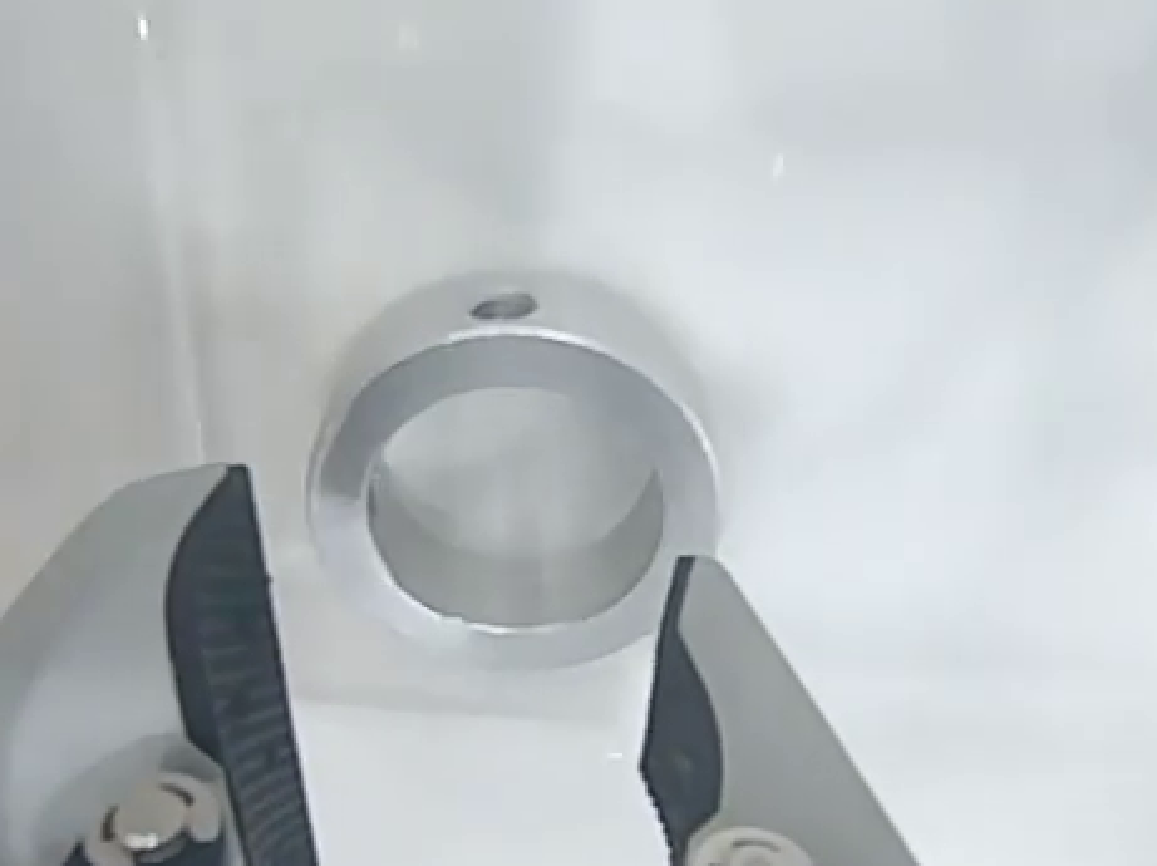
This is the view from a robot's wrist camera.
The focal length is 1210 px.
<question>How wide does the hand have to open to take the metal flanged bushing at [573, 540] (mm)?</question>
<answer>49 mm wide.</answer>
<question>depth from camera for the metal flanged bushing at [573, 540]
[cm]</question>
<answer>Looks like 16.5 cm.</answer>
